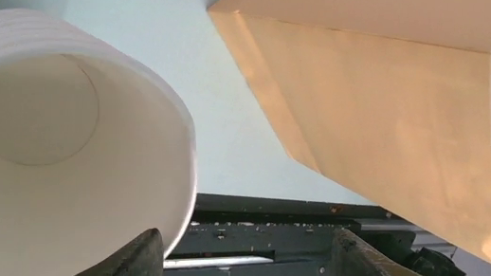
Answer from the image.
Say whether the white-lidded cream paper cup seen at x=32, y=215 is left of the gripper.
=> Yes
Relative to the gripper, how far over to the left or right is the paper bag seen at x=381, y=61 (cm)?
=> Right: 7.9 centimetres
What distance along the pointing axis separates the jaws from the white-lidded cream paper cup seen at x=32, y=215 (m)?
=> 0.025 metres
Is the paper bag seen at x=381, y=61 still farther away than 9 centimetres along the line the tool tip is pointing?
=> Yes
